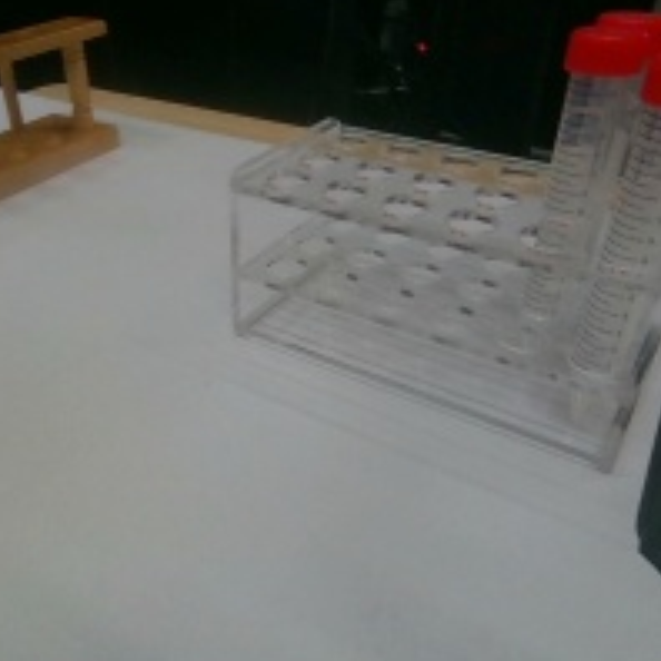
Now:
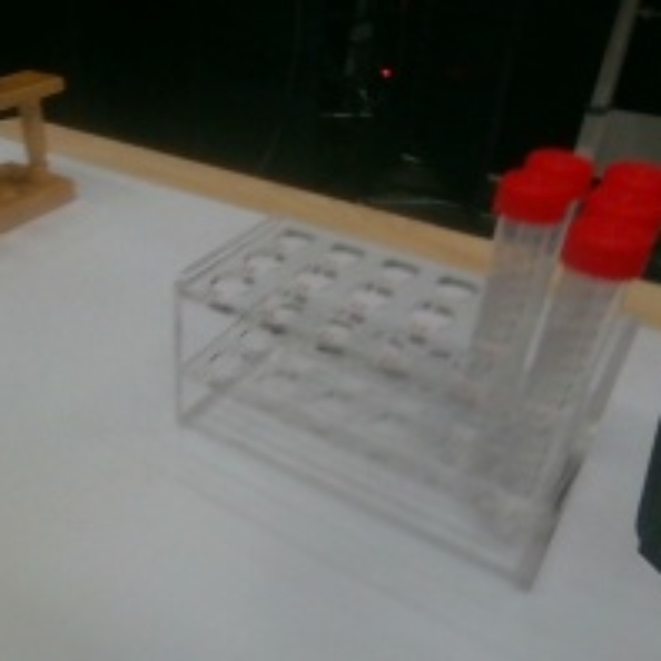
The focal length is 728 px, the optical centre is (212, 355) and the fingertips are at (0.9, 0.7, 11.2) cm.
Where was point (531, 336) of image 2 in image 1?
[607, 201]
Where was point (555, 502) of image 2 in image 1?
[635, 380]
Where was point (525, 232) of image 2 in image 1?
[601, 86]
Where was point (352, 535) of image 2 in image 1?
[420, 424]
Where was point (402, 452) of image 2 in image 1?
[471, 338]
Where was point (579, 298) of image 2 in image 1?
out of view
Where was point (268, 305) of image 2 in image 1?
[328, 194]
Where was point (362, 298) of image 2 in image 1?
[423, 187]
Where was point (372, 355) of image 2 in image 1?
[437, 233]
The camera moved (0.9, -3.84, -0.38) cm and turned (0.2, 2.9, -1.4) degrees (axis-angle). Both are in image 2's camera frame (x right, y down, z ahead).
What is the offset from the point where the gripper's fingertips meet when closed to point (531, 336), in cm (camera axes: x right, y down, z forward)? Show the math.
In image 1: (607, 201)
Lens distortion: small
Corrected for the turn = (607, 201) rotated by (-0.2, -2.9, 1.4) degrees = (564, 217)
Parallax in y = 217 - 336 = -119 px
Pixels from centre = 217 - 355 = -138 px
Depth = (focal length * move down - pixels from centre * move ahead) / parallax = (728 * (-3.84) - (-138) * (-0.38)) / (-119) = (-2795.52 - 52.44) / (-119) = -2847.96 / (-119) = 23.9 cm
Right of the camera = (x - centre x) * depth / focal length = (531 - 212) * 23.9 / 728 = 10.5 cm
Down from the camera = (y - centre y) * depth / focal length = (336 - 355) * 23.9 / 728 = -0.6 cm
Offset = (right, down, depth) - fingertips = (10.5, -0.6, 23.9) - (0.9, 0.7, 11.2) = (9.6, -1.3, 12.7) cm
Between the fingers? no
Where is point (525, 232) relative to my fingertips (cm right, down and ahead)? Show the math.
In image 1: (601, 86)
Lens distortion: small
Corrected for the turn = (601, 86) rotated by (-0.2, -2.9, 1.4) degrees = (561, 105)
Parallax in y = 105 - 232 = -127 px
Pixels from centre = 105 - 355 = -250 px
Depth = (focal length * move down - pixels from centre * move ahead) / parallax = (728 * (-3.84) - (-250) * (-0.38)) / (-127) = (-2795.52 - 95) / (-127) = -2890.52 / (-127) = 22.8 cm
Right of the camera = (x - centre x) * depth / focal length = (525 - 212) * 22.8 / 728 = 9.8 cm
Down from the camera = (y - centre y) * depth / focal length = (232 - 355) * 22.8 / 728 = -3.9 cm
Offset = (right, down, depth) - fingertips = (9.8, -3.9, 22.8) - (0.9, 0.7, 11.2) = (8.9, -4.6, 11.6) cm
Between the fingers? no
